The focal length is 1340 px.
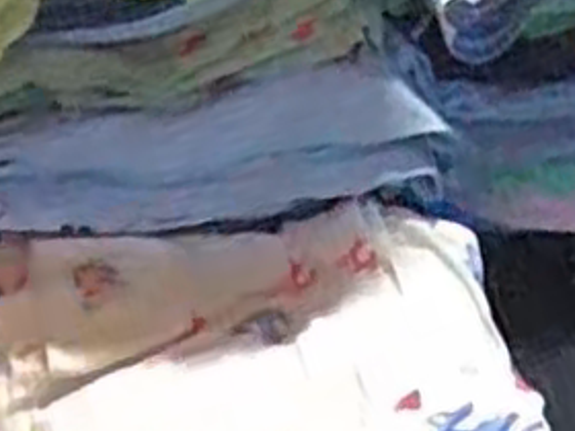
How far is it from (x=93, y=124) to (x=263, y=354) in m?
0.123

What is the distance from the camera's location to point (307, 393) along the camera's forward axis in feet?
1.748

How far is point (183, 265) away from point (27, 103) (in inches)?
3.87

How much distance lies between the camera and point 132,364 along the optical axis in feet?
1.825

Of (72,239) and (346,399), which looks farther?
(72,239)

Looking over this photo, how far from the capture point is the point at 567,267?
684mm

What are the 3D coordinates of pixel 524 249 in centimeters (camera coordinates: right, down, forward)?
(11.9, 1.7, 68.2)

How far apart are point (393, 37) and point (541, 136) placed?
94 millimetres

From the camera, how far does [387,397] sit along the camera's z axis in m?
0.529

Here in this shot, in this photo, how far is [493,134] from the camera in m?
0.659

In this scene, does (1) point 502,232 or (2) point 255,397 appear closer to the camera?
(2) point 255,397

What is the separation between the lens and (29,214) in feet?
1.937

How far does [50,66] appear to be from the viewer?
1.835 feet

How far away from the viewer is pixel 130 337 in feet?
1.849

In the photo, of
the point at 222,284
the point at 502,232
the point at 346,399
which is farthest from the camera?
the point at 502,232

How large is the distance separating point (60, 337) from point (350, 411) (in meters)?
0.125

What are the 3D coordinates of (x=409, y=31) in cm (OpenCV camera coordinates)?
(5.7, -8.6, 63.1)

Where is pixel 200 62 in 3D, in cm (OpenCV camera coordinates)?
(-3.8, -6.6, 58.0)

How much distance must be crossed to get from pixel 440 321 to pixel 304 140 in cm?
10.2

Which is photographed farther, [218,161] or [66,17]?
[218,161]

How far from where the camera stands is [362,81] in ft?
1.975

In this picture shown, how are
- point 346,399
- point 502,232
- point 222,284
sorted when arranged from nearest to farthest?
point 346,399
point 222,284
point 502,232

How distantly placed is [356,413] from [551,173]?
0.209 m
